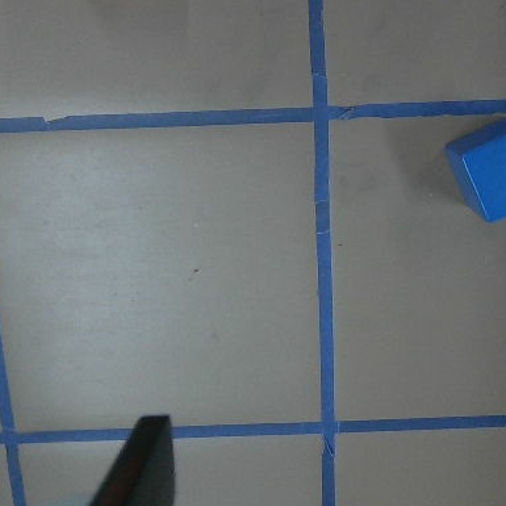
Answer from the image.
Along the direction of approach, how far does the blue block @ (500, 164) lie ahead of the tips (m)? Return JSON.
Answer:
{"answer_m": 0.223}
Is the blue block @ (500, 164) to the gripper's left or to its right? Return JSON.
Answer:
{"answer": "right"}
